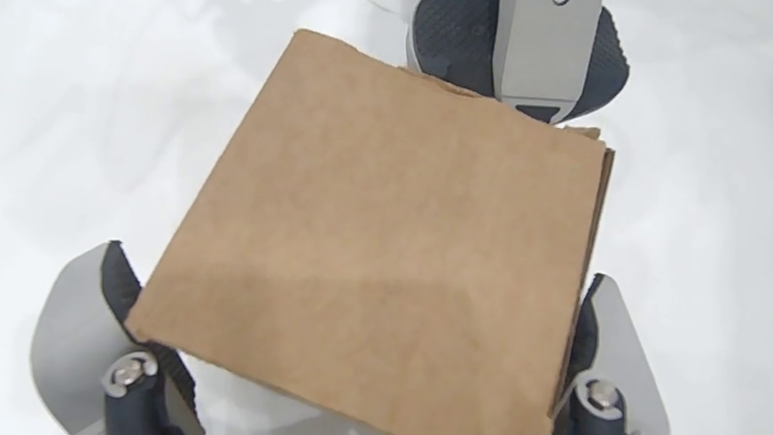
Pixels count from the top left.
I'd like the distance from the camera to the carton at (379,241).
9.2 cm or so.

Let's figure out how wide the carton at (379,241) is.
Probably around 8.4 cm.

